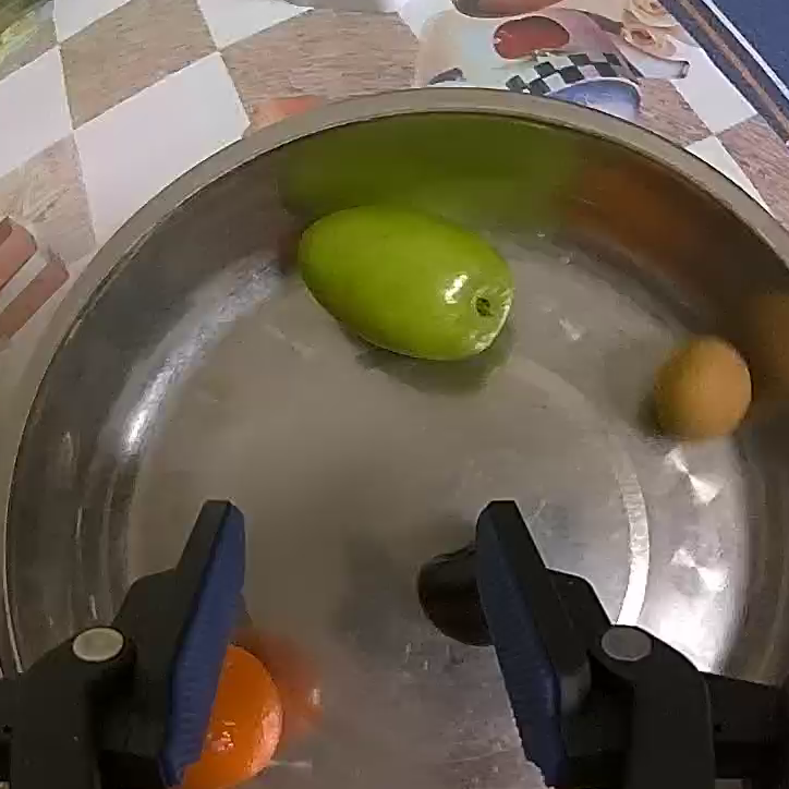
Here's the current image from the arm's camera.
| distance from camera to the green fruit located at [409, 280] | 15.8 cm |
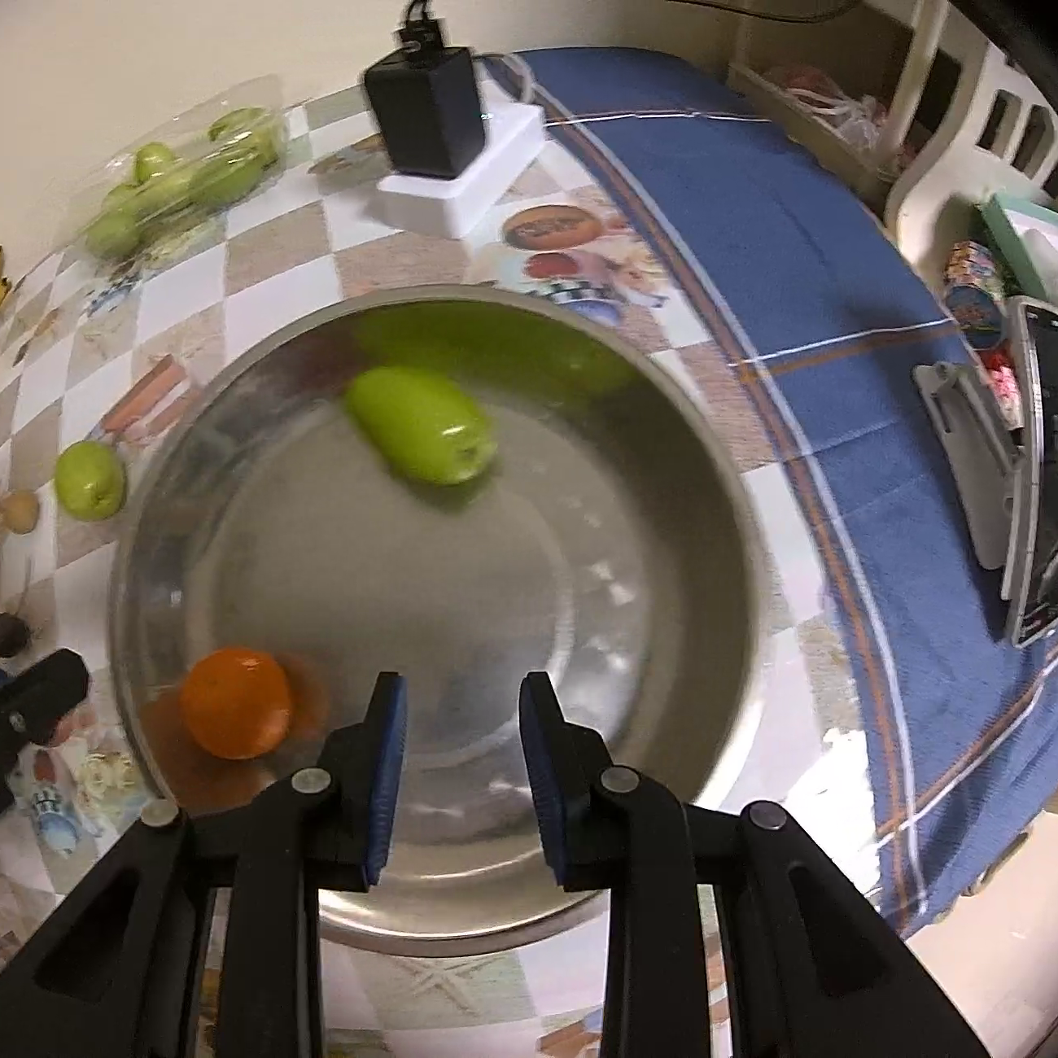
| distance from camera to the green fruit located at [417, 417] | 16.2 cm |
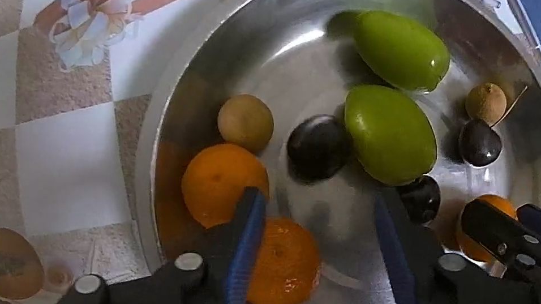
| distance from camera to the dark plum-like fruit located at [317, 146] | 15.5 cm |
